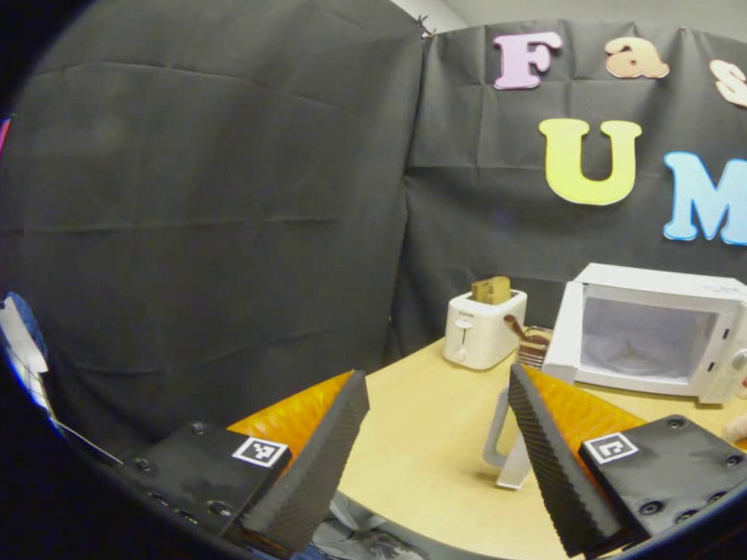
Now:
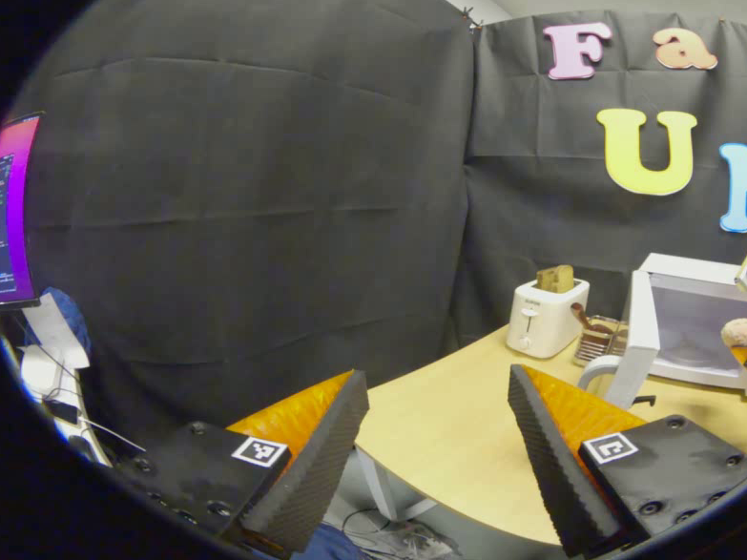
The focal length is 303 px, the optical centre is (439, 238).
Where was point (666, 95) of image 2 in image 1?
[612, 105]
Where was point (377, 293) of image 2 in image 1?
[314, 304]
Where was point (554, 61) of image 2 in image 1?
[501, 71]
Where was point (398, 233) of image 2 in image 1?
[334, 244]
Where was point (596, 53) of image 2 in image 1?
[544, 63]
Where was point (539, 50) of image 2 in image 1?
[487, 59]
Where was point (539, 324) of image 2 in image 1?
[474, 336]
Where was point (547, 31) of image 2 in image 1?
[497, 40]
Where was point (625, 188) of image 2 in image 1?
[565, 198]
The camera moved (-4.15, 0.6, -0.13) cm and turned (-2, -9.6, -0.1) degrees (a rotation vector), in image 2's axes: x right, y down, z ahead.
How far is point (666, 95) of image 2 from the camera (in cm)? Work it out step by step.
In image 1: (612, 105)
Lens distortion: too large to triangulate
Estimated depth ≈ 74.9 cm
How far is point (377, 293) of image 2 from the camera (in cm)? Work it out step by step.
In image 1: (314, 304)
Lens distortion: too large to triangulate
Estimated depth ≈ 88.2 cm
